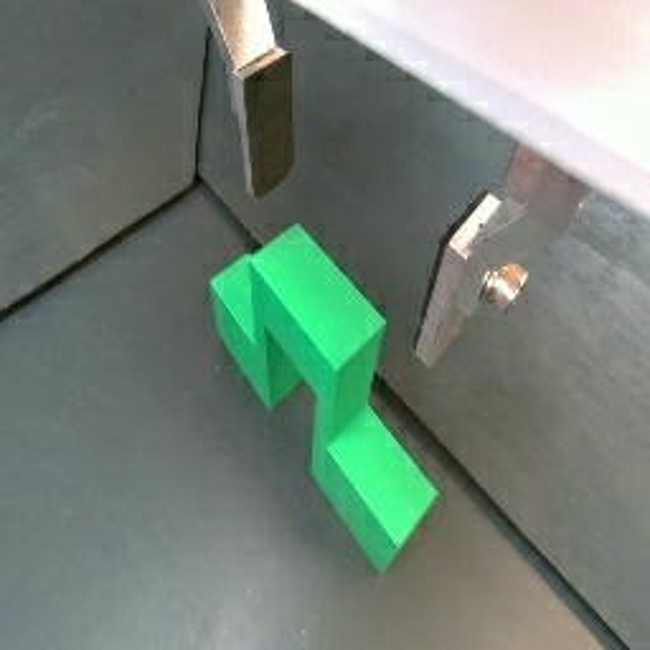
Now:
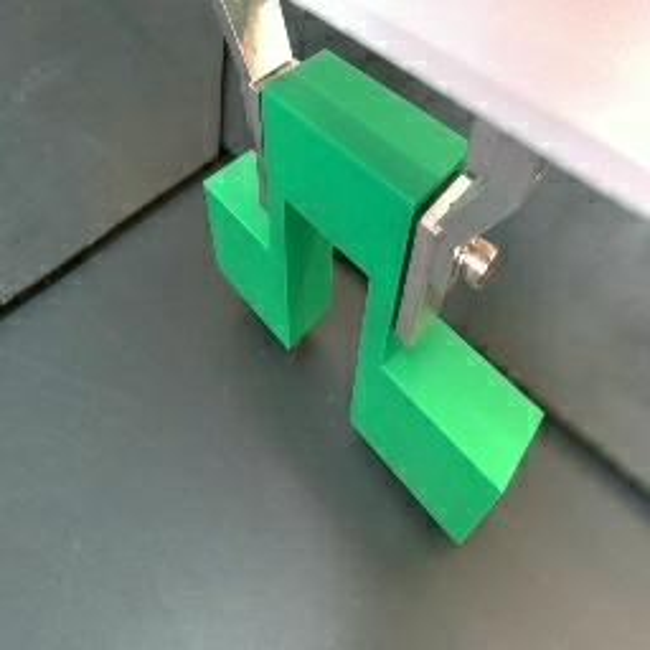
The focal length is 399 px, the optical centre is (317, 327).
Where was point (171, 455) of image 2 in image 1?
[141, 445]
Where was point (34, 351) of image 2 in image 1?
[31, 350]
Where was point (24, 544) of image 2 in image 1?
[25, 506]
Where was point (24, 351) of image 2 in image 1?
[23, 350]
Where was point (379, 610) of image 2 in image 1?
[288, 570]
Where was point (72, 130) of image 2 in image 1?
[66, 162]
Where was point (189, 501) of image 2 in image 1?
[153, 482]
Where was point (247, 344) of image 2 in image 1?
[206, 358]
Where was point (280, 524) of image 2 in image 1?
[221, 503]
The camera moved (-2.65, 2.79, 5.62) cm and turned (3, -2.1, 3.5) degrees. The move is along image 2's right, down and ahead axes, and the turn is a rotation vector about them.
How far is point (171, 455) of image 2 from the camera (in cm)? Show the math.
Same point in image 1: (141, 445)
Lens distortion: small, but non-square pixels can throw off triangulation
Estimated depth ≈ 19.1 cm
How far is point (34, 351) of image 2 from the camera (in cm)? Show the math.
Same point in image 1: (31, 350)
Lens distortion: small
With the camera's turn undone = (31, 350) rotated by (-3, 2.1, -3.5) degrees = (54, 387)
Parallax in y = 387 - 351 = 36 px
Pixels from centre = 387 - 327 = 60 px
Depth = (focal length * move down - pixels from centre * move ahead) / parallax = (399 * 2.79 - 60 * 5.62) / 36 = (1113.21 - 337.2) / 36 = 776.01 / 36 = 21.6 cm
